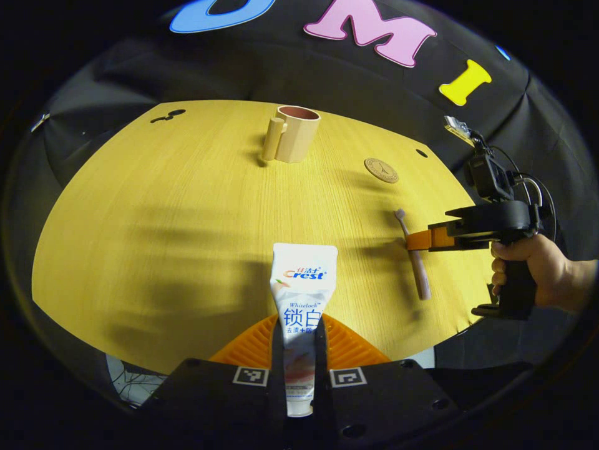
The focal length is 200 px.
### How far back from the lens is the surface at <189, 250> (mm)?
Close to 215mm.

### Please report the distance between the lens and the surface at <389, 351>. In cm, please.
Looks like 18.1cm.

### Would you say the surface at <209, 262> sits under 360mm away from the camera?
yes

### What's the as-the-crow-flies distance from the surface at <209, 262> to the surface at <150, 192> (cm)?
Around 17.5cm.

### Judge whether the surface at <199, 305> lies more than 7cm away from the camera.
yes

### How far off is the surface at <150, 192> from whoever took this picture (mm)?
Depth: 250mm.

